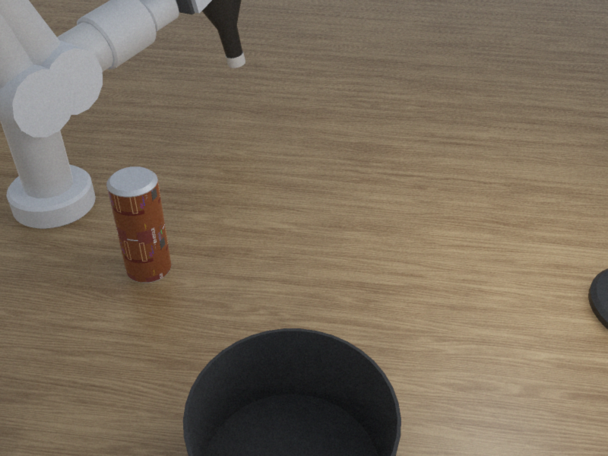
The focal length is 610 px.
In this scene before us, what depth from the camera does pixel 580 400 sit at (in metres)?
0.601

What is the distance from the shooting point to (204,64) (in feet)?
3.829

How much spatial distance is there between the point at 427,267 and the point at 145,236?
33.7 centimetres

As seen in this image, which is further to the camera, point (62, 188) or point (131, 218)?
point (62, 188)

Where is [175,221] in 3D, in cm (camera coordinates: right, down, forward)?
(-16.9, -0.9, 80.2)

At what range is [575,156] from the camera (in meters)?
0.947

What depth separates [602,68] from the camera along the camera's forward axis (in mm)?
1197

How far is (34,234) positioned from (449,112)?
68.5 cm

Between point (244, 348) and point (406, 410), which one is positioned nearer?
point (244, 348)

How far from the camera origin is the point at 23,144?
2.379 feet

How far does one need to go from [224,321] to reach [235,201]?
0.217 metres

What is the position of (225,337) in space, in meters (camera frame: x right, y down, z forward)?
(-0.085, 0.118, 0.653)

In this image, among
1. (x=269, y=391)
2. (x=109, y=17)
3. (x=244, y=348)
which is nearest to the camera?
(x=244, y=348)

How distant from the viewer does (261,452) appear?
0.547 meters

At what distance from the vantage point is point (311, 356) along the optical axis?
55.8 centimetres

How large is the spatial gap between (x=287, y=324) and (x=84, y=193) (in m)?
0.331

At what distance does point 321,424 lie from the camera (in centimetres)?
57.0

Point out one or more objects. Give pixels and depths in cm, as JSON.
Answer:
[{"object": "can", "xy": [140, 223], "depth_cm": 65.2}]
